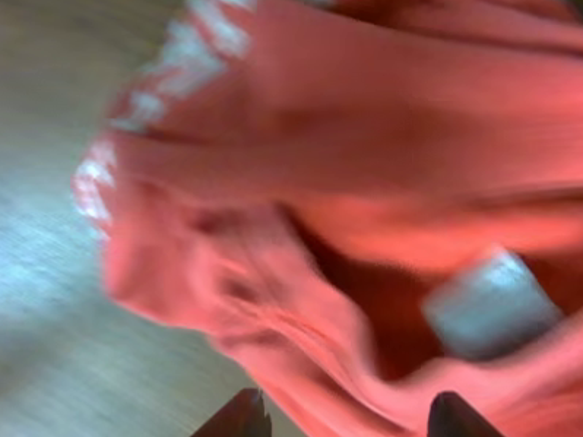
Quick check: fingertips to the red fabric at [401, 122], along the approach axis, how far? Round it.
0.07 m
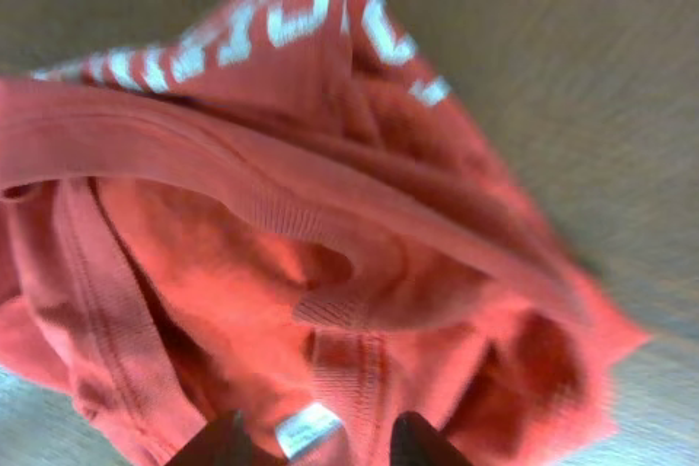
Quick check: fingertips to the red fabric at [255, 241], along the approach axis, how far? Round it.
0.07 m
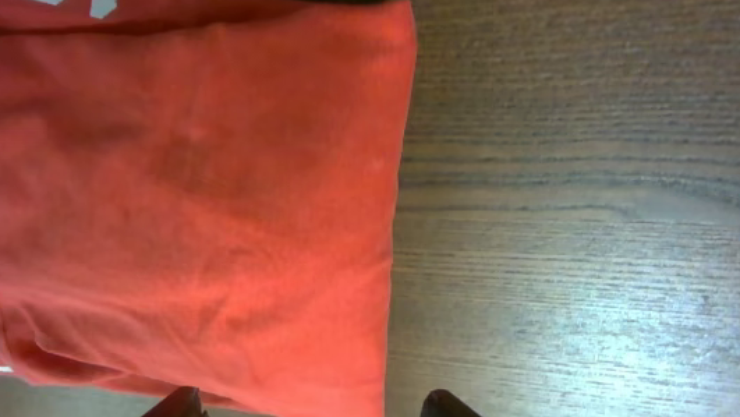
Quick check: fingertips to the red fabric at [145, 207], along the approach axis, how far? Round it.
0.09 m
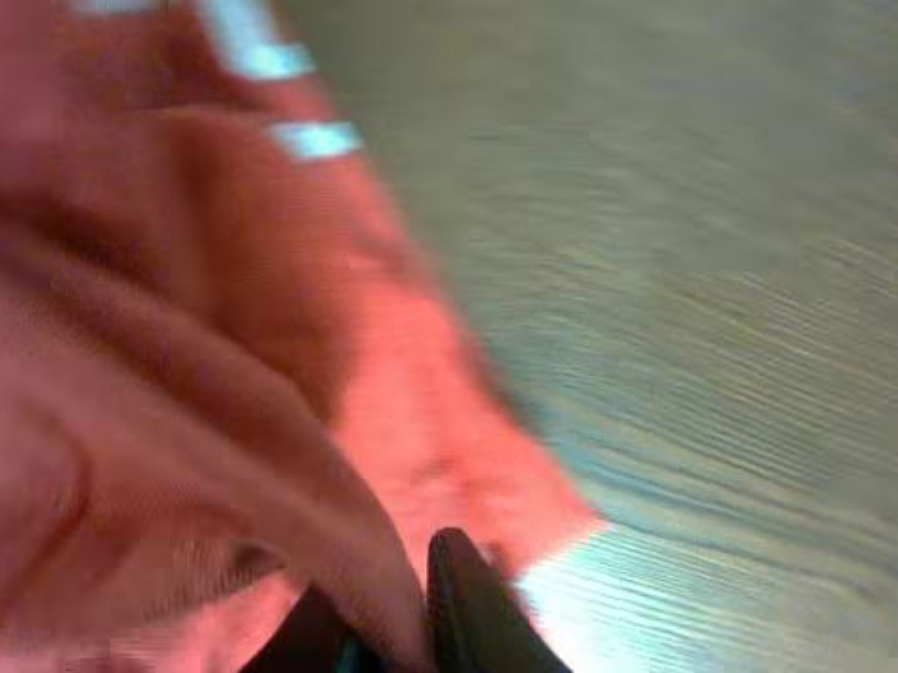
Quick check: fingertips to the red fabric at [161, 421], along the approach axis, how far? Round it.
0.05 m
